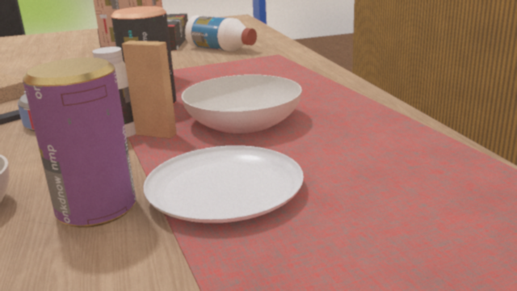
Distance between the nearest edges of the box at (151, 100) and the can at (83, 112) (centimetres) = 11.5
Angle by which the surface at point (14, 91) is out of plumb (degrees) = 0
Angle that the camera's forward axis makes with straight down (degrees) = 67
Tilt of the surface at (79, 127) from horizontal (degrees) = 90
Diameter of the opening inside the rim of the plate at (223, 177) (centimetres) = 13.3
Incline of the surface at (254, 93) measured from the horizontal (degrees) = 47
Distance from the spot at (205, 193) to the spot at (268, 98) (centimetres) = 23.3
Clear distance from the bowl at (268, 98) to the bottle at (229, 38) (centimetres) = 26.8
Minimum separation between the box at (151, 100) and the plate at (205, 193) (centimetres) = 7.4
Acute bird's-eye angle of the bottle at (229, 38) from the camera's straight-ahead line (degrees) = 52
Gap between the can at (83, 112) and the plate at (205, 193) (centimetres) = 0.8
